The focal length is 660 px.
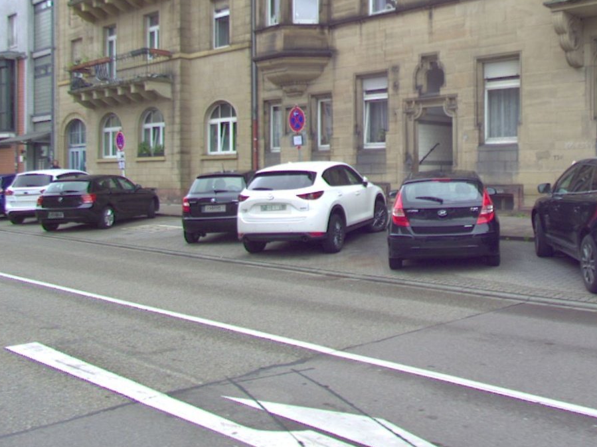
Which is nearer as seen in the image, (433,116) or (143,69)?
(433,116)

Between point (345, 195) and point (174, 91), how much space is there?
46.7 ft

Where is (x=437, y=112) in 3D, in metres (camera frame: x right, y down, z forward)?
(3.98, -3.08, 18.47)

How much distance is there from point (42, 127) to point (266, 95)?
18.3m

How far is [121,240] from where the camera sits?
16638mm

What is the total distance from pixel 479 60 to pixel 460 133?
72.8 inches

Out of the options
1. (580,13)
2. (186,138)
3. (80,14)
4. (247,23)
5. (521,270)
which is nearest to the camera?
(521,270)

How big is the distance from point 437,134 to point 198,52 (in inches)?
417

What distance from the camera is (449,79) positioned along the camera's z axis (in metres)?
16.4

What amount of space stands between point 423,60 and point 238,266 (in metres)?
8.31

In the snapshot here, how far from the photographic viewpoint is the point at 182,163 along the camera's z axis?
83.1ft

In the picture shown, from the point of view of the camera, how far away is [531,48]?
14600mm

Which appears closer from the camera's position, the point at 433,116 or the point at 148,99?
the point at 433,116

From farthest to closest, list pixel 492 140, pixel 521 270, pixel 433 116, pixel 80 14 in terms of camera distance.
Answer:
pixel 80 14 > pixel 433 116 > pixel 492 140 > pixel 521 270

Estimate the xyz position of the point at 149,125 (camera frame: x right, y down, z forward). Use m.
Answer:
(-5.93, -3.90, 27.98)

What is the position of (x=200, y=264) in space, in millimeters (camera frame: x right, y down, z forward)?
(-1711, 687, 12481)

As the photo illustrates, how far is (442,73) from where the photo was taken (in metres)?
18.5

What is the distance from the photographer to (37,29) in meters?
36.1

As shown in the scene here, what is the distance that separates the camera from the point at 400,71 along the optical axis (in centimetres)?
1763

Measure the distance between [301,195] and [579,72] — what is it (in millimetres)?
7036

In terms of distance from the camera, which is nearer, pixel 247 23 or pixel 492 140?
pixel 492 140

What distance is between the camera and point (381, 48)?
18.1m

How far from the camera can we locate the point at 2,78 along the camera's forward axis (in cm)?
3913
